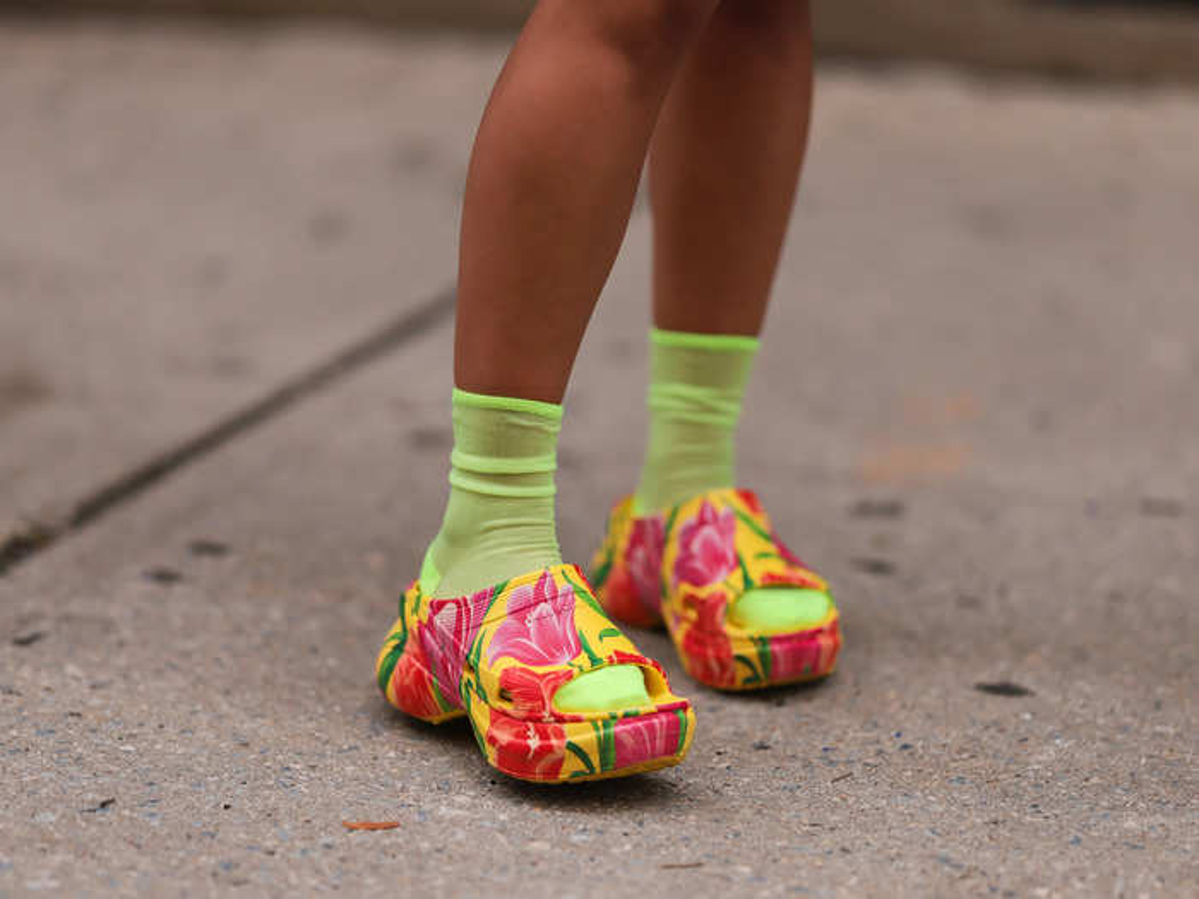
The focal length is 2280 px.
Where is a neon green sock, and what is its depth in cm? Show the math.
Pixel: (509, 519)
Edge pixels: (458, 389), (578, 708)
Span in the image = sqrt((578 - 458)**2 + (708 - 389)**2) = 341 px
Actual span ~ 24.4 cm
Depth = focal length * actual span / span in the image = 2280 * 24.4 / 341 = 163.1 cm
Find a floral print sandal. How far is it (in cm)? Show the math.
Pixel: (524, 678)
Edge pixels: (394, 624), (689, 744)
Span in the image = sqrt((689 - 394)**2 + (744 - 624)**2) = 318 px
Actual span ~ 22.3 cm
Depth = focal length * actual span / span in the image = 2280 * 22.3 / 318 = 159.9 cm
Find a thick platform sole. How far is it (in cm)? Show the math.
Pixel: (543, 738)
Edge pixels: (386, 694), (680, 759)
Span in the image = sqrt((680 - 386)**2 + (759 - 694)**2) = 301 px
Actual span ~ 20.5 cm
Depth = focal length * actual span / span in the image = 2280 * 20.5 / 301 = 155.3 cm
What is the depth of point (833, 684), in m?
1.83
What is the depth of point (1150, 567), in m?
2.15
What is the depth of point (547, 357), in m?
1.59
